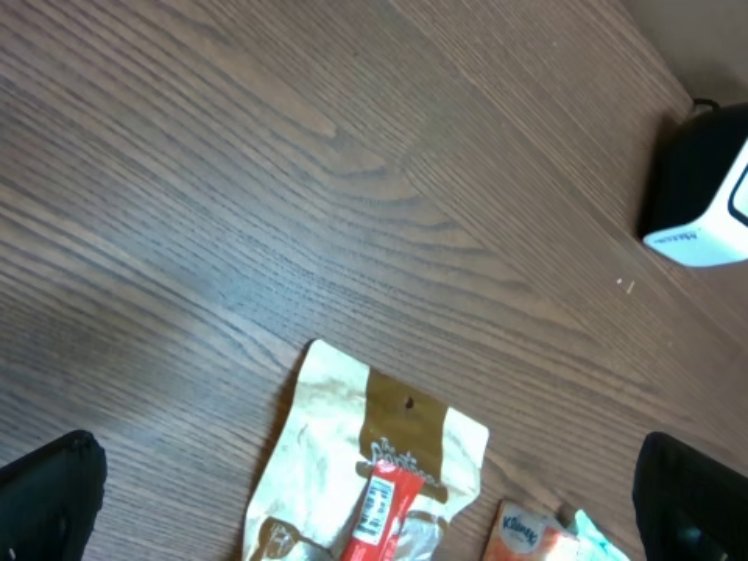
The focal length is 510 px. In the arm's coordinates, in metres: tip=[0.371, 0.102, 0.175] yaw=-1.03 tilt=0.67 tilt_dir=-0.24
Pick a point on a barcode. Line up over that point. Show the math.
Barcode: pixel (370, 527)
Where the gripper would land: (183, 344)
Gap right in the image ≈ 0.089 m
Gap up in the image ≈ -0.098 m
Image right, in the arm's axes = (cos(yaw), sin(yaw)) = (cos(-1.03), sin(-1.03)) = (0.515, -0.857)
Image up, in the arm's axes = (-sin(yaw), cos(yaw)) = (0.857, 0.515)
Move = gap right · image right + gap up · image up = 0.089 · (0.515, -0.857) + (-0.098) · (0.857, 0.515) = (-0.038, -0.127) m
Goal = tip + move = (0.371, 0.102) + (-0.038, -0.127) = (0.333, -0.025) m
Length of the move = √((-0.038)² + (-0.127)²) = 0.133 m
Already lined up (within 0.02 m)? 0.133 ≥ 0.02, so no
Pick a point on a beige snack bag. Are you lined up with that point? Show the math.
Beige snack bag: pixel (363, 419)
Where the gripper would land: (183, 344)
Gap right in the image ≈ 0.094 m
Gap up in the image ≈ -0.045 m
Image right, in the arm's axes = (cos(yaw), sin(yaw)) = (cos(-1.03), sin(-1.03)) = (0.515, -0.857)
Image up, in the arm's axes = (-sin(yaw), cos(yaw)) = (0.857, 0.515)
Move = gap right · image right + gap up · image up = 0.094 · (0.515, -0.857) + (-0.045) · (0.857, 0.515) = (0.010, -0.104) m
Goal = tip + move = (0.371, 0.102) + (0.010, -0.104) = (0.381, -0.002) m
Length of the move = √(0.010² + (-0.104)²) = 0.104 m
Lined up (within 0.02 m)? 0.104 ≥ 0.02, so no
